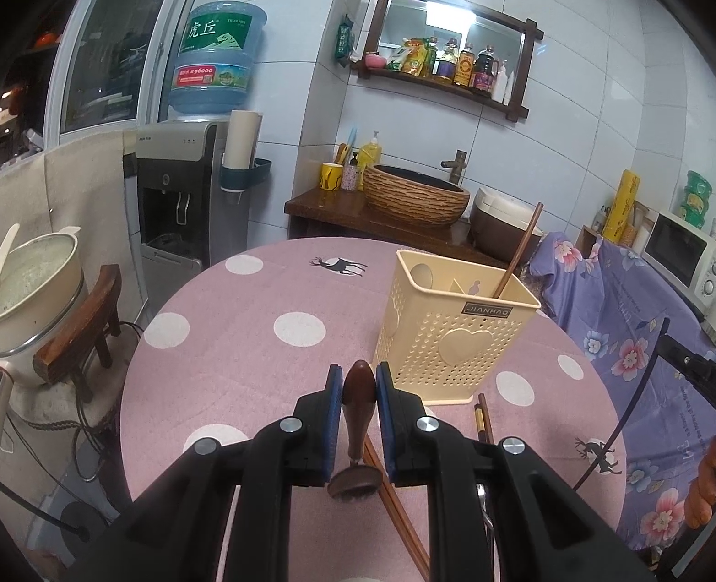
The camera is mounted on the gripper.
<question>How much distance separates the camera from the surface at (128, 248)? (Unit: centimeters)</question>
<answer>73 cm</answer>
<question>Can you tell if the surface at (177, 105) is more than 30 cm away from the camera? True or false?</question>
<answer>true</answer>
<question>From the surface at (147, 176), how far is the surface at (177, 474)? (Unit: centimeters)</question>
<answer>93 cm</answer>
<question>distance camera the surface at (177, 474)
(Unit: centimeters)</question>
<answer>5 cm</answer>
